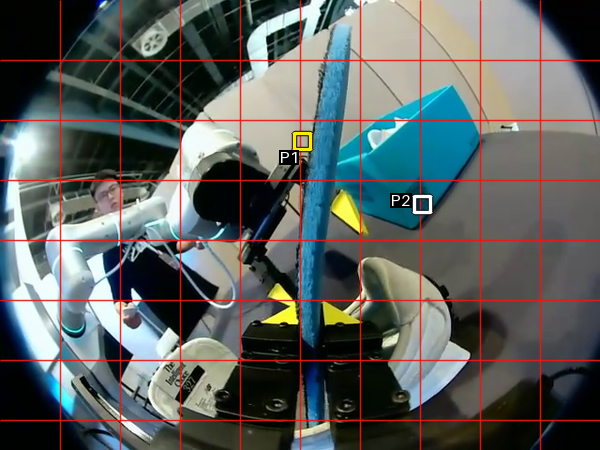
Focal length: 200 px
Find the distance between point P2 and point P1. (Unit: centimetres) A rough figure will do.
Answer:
154
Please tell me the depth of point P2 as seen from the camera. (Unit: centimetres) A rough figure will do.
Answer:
28
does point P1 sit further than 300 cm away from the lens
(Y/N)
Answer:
N
